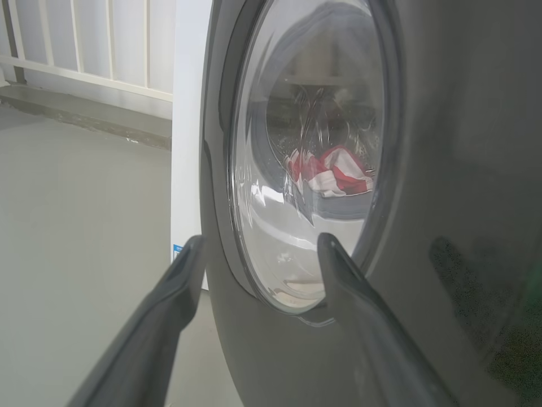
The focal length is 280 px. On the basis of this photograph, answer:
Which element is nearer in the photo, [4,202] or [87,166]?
[4,202]

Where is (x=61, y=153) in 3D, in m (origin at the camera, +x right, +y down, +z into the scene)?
(-0.891, -0.212, 1.112)

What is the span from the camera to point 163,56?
1060 millimetres

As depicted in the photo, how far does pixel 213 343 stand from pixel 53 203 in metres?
0.704

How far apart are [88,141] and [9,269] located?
2.591 ft

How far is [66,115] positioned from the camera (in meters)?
1.234

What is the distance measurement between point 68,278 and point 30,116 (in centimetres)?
118.6

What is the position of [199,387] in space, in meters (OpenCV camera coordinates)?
(-0.137, 0.354, 0.524)

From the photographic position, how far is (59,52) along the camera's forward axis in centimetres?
110.1

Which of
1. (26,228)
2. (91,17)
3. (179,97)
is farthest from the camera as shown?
(91,17)

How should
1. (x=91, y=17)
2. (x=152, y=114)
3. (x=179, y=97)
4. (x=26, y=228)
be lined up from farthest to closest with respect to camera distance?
1. (x=152, y=114)
2. (x=91, y=17)
3. (x=26, y=228)
4. (x=179, y=97)

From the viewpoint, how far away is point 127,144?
1287 millimetres

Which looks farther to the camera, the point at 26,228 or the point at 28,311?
the point at 26,228

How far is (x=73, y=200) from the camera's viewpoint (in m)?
0.883

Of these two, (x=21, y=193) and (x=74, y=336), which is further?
(x=21, y=193)

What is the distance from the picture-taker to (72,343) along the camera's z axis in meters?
0.537

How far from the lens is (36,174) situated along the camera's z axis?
962 mm

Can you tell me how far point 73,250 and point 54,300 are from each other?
160 millimetres

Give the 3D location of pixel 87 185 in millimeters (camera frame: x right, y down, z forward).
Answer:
(-666, -64, 963)

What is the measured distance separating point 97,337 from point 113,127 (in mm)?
1005

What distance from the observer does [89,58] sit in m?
1.114

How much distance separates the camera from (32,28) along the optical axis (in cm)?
104.2

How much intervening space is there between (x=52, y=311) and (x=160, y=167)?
710mm
